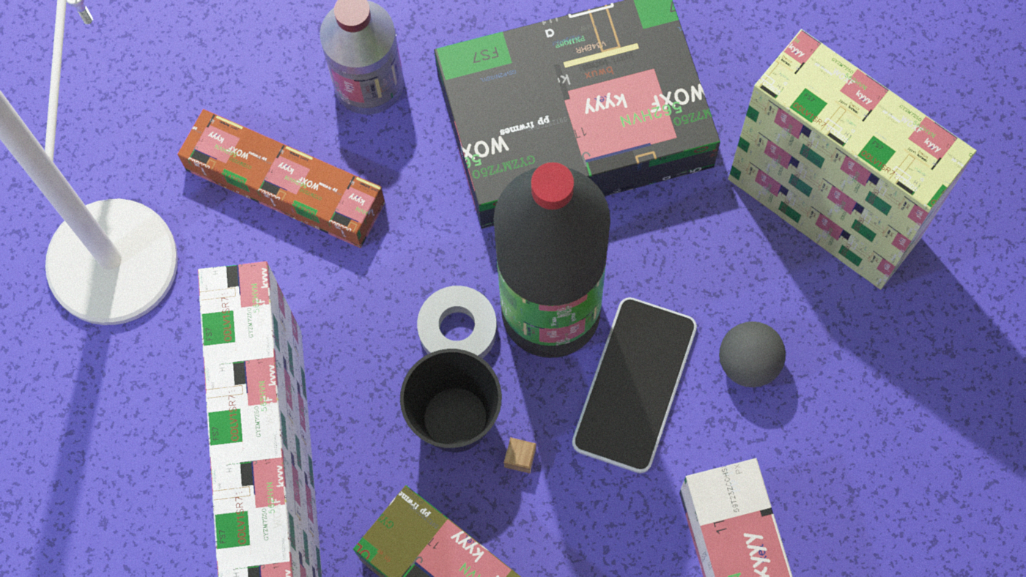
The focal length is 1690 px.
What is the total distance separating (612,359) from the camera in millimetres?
1471

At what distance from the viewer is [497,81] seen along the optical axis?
1495 millimetres

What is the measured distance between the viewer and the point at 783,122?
53.27 inches

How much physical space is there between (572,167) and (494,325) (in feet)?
0.504

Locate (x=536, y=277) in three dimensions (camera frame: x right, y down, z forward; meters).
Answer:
(0.017, -0.008, 1.271)

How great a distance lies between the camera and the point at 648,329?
4.852 ft

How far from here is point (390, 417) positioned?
1.468 m

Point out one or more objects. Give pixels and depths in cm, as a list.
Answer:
- bottle (551,258): 124.8 cm
- cup (451,399): 146.7 cm

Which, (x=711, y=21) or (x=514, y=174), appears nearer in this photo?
(x=514, y=174)

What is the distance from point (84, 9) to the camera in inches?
54.34

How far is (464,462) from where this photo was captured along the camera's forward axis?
57.25 inches

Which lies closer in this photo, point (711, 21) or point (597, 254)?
point (597, 254)

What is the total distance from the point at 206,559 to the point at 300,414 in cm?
15.3

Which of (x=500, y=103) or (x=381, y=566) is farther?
(x=500, y=103)

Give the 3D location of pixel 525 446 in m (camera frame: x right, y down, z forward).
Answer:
(0.010, 0.134, 1.435)

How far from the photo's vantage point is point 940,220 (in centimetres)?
151.3

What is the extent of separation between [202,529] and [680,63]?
0.581 m

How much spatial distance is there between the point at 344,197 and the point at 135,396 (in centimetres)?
25.3
